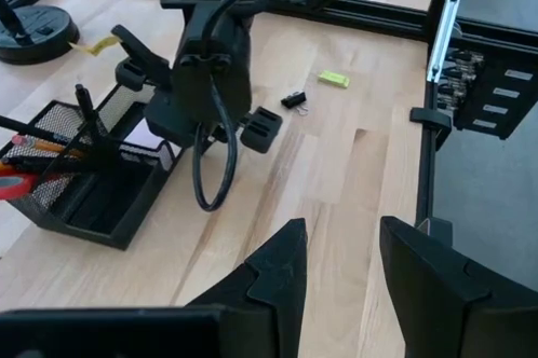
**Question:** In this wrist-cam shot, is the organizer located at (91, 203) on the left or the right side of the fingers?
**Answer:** left

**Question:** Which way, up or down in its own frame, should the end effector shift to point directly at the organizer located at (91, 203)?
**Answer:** down

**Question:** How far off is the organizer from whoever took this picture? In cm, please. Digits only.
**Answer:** 39

